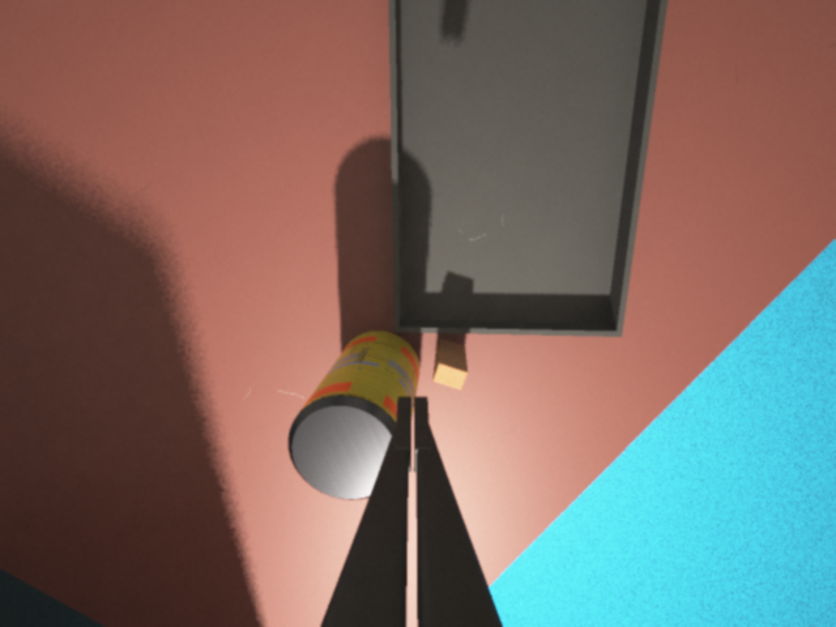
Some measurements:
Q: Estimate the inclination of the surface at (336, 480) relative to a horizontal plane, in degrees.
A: About 0 deg
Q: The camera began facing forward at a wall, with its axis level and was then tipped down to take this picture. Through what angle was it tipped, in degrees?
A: About 74 deg
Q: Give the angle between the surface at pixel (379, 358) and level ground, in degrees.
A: About 90 deg
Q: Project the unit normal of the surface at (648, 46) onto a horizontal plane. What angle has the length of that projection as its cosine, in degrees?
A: About 1 deg
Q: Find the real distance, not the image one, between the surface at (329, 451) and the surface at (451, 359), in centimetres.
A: About 10.7 cm
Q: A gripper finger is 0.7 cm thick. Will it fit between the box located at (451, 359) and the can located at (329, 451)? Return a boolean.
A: True
